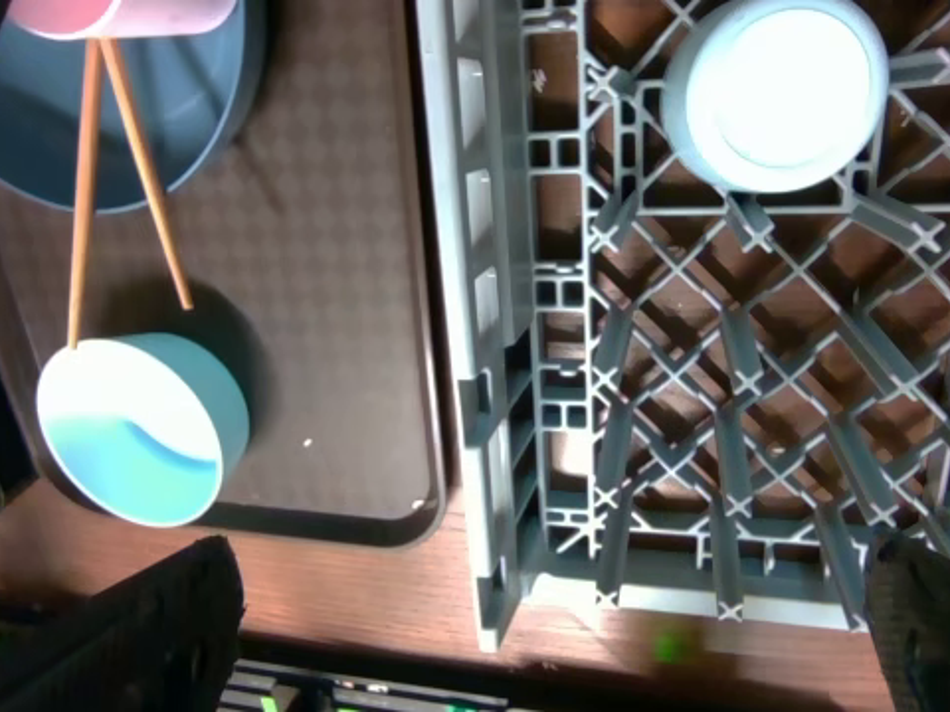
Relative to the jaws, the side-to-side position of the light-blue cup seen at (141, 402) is twenty-six centimetres to the left.
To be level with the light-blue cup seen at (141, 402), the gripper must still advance twenty-eight centimetres.
